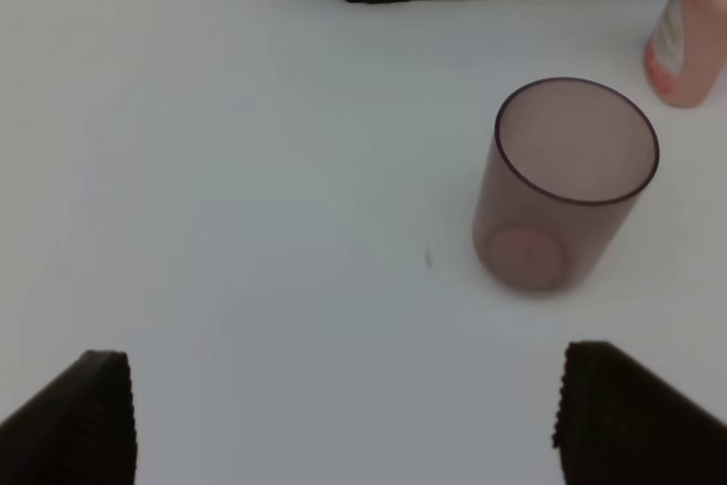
The mauve cup has a depth from the camera of 36.8 centimeters.
The mauve cup is approximately 6.3 centimeters in width.
The estimated length of the mauve cup is 10.4 centimeters.
